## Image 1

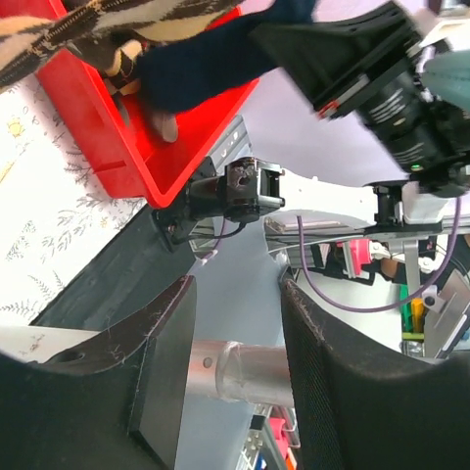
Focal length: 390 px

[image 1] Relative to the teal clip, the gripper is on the left.
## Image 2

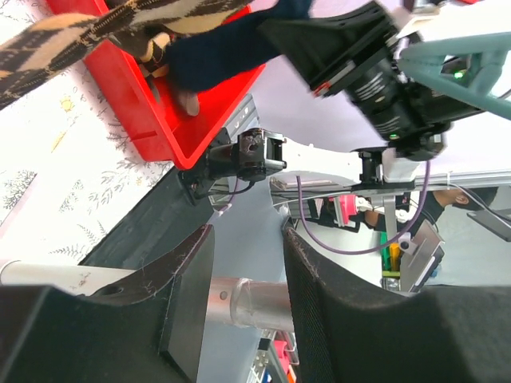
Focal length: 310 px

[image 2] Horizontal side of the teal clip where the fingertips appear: left
